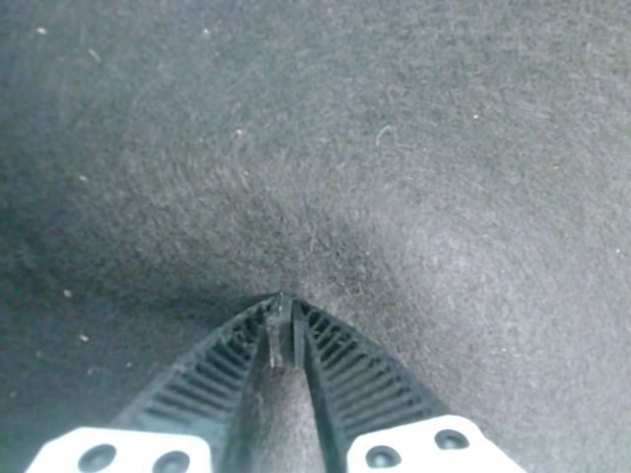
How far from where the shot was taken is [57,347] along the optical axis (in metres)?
0.134

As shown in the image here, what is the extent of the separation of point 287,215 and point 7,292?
0.084 metres

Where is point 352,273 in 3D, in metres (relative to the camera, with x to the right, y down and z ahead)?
(0.008, 0.012, 0.144)

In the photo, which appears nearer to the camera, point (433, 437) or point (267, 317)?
point (433, 437)

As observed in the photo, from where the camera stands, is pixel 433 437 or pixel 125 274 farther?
pixel 125 274

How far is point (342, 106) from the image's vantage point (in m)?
0.136

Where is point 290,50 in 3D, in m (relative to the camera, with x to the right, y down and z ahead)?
(-0.011, -0.055, 0.132)

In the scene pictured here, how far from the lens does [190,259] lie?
0.450 feet

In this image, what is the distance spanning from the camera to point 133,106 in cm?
12.7

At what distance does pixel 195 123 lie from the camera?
0.130 meters

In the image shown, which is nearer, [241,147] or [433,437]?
[433,437]

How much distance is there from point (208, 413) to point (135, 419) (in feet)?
0.047

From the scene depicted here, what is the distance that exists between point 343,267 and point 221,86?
6.6cm

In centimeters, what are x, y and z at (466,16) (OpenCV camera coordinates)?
(4.0, -6.3, 12.7)

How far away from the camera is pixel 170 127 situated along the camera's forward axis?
0.129 metres

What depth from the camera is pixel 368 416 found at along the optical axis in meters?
0.095

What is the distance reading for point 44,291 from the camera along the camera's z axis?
5.20 inches

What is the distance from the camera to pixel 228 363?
0.355 ft

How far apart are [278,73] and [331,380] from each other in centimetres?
8.8

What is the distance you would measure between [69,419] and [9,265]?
4.9cm

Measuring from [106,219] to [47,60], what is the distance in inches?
1.77
